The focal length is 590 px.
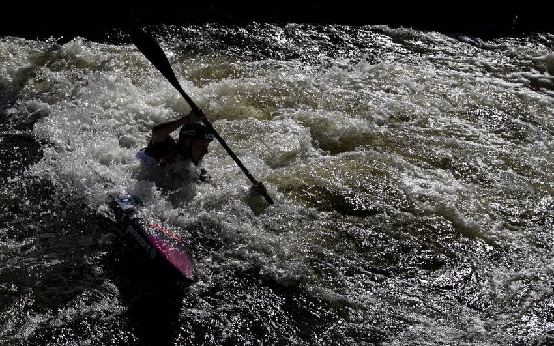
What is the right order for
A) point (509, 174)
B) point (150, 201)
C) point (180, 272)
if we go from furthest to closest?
point (509, 174), point (150, 201), point (180, 272)

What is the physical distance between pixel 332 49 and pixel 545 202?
4344 millimetres

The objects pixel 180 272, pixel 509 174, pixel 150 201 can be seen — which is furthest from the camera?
pixel 509 174

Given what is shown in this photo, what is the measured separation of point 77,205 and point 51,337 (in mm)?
1653

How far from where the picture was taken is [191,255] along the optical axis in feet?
16.7

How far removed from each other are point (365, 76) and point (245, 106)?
2.00m

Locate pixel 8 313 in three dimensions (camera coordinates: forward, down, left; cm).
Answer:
(430, 102, 196)

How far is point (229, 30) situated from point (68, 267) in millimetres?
5825

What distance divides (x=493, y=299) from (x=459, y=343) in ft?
2.16

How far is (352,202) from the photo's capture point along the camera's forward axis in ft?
19.6

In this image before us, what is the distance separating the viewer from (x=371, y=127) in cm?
725

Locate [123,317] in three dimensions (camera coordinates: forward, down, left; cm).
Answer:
(442, 108, 114)

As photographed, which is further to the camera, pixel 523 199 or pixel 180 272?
pixel 523 199

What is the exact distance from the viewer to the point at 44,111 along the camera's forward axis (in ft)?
23.1

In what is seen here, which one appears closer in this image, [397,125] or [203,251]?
[203,251]

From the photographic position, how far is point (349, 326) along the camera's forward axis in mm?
4598

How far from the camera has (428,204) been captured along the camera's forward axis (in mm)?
6031

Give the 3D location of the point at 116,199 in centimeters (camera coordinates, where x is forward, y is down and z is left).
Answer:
(538, 24, 146)

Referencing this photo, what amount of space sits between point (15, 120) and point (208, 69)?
2.70m

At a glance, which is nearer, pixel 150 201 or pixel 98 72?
pixel 150 201

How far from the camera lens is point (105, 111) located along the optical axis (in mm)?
7131

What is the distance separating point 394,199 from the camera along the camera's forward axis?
6.07 m

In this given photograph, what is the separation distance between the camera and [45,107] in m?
7.08
